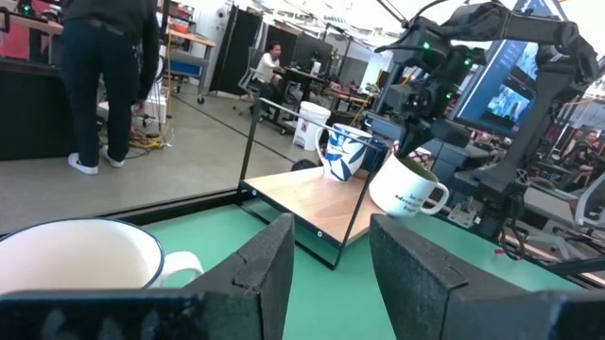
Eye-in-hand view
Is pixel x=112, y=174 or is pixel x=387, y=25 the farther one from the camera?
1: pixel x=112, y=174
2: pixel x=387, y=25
2
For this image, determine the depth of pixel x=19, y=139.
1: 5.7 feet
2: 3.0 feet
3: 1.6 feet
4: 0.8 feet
1
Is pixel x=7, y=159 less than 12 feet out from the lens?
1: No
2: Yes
2
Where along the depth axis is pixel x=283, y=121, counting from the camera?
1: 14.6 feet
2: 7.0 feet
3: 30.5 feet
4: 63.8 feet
1
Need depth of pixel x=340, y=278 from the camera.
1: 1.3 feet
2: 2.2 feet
1
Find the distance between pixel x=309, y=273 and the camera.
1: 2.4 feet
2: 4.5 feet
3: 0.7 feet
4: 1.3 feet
4
